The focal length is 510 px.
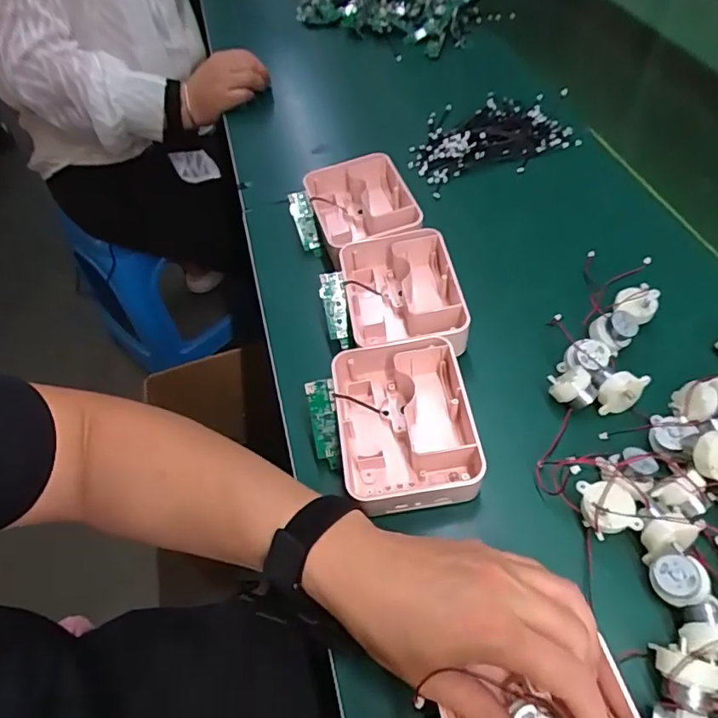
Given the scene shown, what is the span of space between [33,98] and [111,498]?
63.0cm

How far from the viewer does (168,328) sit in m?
1.188

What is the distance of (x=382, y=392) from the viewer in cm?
43.4

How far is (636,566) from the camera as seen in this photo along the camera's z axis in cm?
34.1

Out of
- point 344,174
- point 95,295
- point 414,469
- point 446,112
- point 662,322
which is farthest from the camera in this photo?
point 95,295

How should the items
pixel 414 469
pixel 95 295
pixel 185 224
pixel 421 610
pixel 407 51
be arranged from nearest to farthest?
pixel 421 610 → pixel 414 469 → pixel 407 51 → pixel 185 224 → pixel 95 295

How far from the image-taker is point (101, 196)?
1113 mm

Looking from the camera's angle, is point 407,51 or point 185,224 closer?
point 407,51

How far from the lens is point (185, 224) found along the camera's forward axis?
112.6 centimetres

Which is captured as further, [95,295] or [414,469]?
[95,295]

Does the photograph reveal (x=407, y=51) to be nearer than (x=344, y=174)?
No

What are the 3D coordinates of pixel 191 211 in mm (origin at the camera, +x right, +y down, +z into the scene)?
(-350, -309, 1072)

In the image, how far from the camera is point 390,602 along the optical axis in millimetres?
260

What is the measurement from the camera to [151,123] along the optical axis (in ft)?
2.396

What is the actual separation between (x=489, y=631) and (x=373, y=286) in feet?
1.070

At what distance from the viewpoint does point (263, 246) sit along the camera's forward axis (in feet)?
1.939

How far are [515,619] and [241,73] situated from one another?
2.396 feet

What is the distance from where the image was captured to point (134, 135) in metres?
0.769

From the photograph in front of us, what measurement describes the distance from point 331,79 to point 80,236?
0.614 meters

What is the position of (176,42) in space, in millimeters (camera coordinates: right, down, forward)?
(-294, -510, 826)

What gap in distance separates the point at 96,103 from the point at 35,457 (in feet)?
1.888

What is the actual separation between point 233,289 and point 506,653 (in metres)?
1.445

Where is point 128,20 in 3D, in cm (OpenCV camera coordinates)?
(-34.3, -50.5, 76.4)
